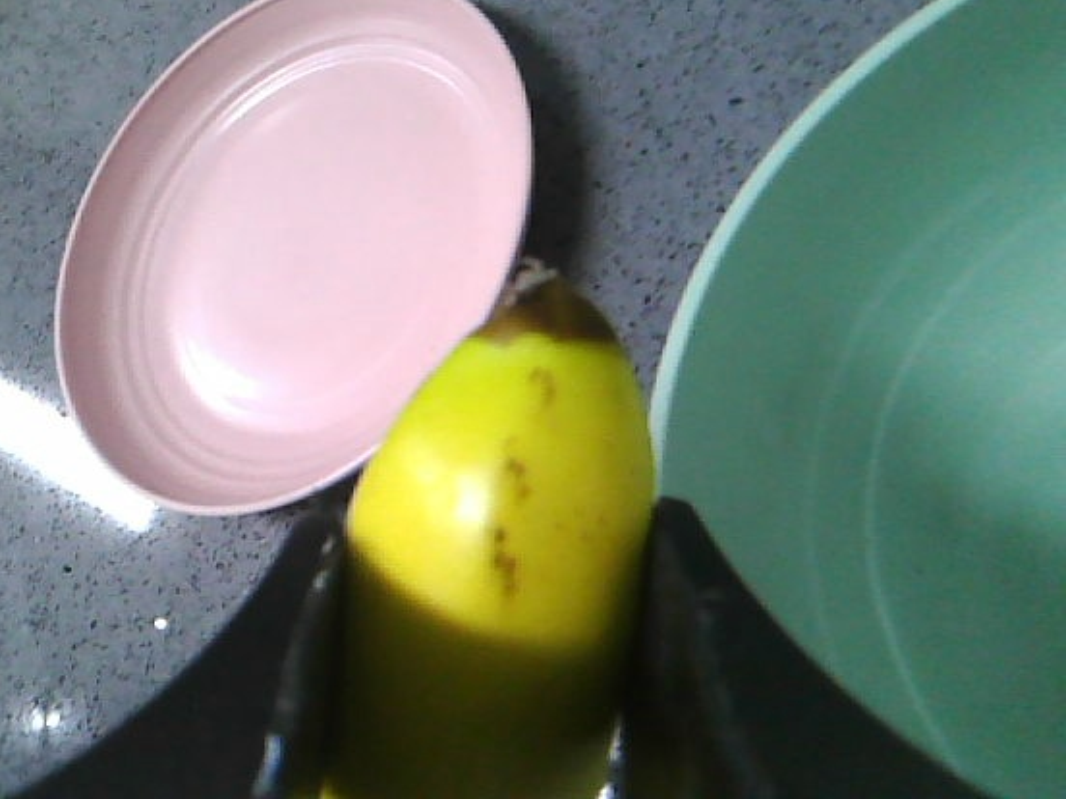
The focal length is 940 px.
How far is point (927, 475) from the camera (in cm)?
20.2
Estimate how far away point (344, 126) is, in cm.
35.2
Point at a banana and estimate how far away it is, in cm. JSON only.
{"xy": [497, 523], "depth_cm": 9.3}
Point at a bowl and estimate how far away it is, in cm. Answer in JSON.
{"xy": [858, 413], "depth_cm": 19.8}
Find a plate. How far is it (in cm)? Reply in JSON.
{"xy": [300, 220], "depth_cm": 34.8}
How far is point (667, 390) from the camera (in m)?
0.16
